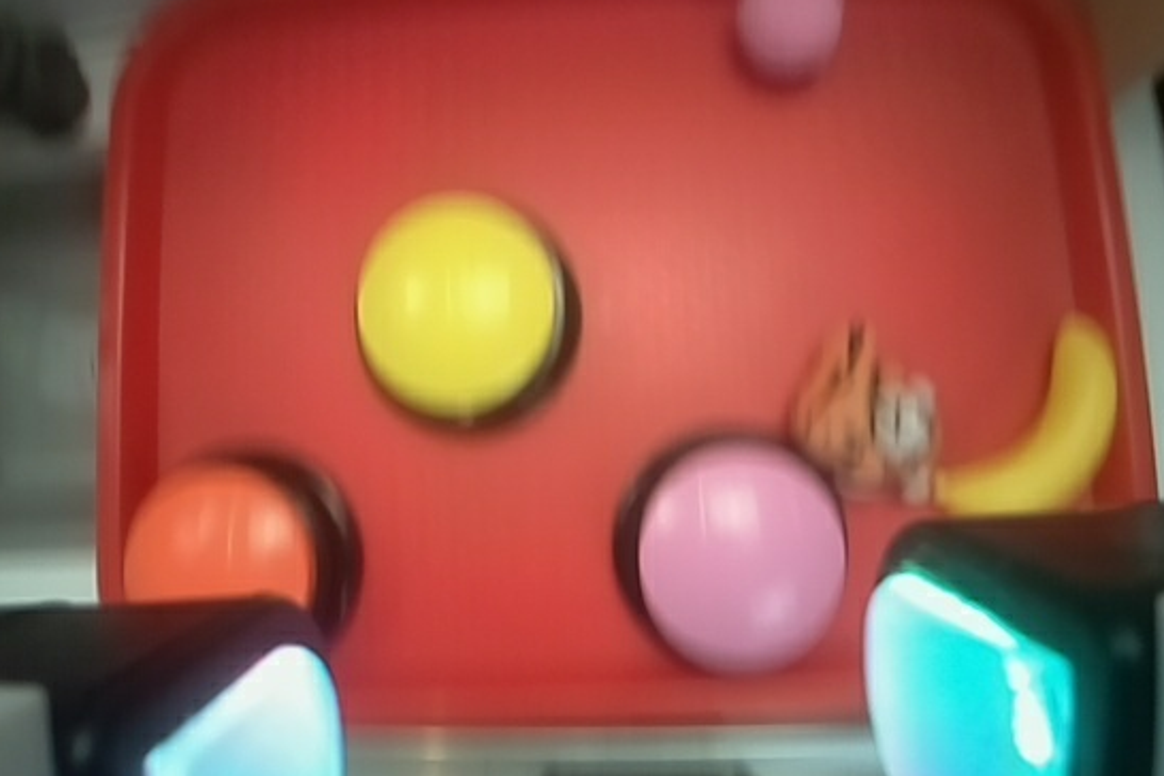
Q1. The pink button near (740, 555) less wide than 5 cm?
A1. No.

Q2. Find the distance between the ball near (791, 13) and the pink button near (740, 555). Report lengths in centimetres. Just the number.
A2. 20.8

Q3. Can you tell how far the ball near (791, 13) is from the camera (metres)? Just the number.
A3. 0.271

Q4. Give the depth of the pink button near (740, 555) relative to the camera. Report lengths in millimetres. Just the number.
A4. 237

